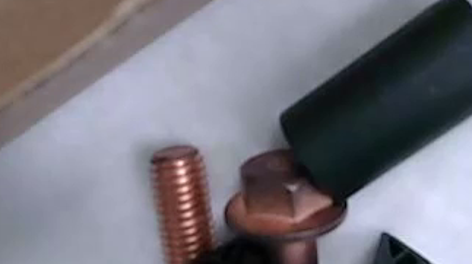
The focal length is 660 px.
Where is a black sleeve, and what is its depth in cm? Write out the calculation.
Pixel: (398, 111)
Opposite edges: (364, 52), (426, 144)
Size in the image = √((426 - 364)² + (144 - 52)²) = 111 px
Real size ≈ 1.8 cm
Distance = focal length × real size / size in the image = 660 × 1.8 / 111 = 10.7 cm
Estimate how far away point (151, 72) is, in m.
0.120
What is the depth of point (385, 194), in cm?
12.4
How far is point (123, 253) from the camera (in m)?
0.130
